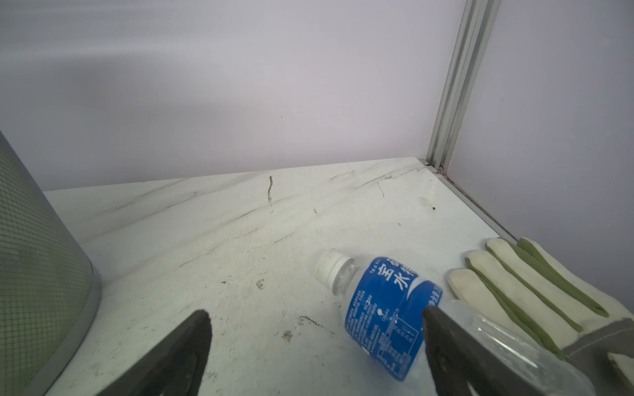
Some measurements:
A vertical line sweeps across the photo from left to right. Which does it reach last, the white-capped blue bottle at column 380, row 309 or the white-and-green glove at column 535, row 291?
the white-and-green glove
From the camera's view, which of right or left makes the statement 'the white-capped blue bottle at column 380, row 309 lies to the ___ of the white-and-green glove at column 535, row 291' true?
left
